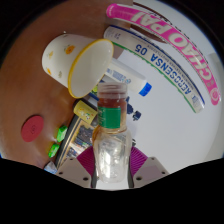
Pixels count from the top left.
- the boxes at (165, 55) camera range: 6.0 inches
- the spot at pixel (101, 54) camera range: 4.3 inches
- the yellow paper cup at (75, 62) camera range: 2.7 inches
- the spot at pixel (171, 171) camera range: 20.9 inches
